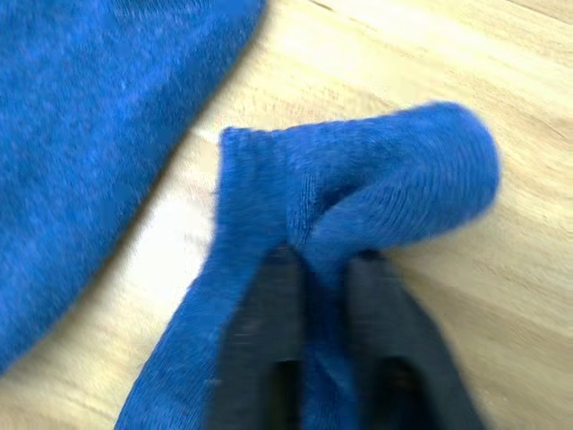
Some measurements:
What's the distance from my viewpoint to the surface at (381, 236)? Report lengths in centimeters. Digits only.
8.7

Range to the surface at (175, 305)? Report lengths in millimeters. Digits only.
108

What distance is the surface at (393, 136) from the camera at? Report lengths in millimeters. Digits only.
94

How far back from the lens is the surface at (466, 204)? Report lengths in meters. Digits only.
0.090

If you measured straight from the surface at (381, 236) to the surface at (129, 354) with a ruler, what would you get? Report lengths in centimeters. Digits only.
8.3

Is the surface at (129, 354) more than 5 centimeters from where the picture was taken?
yes

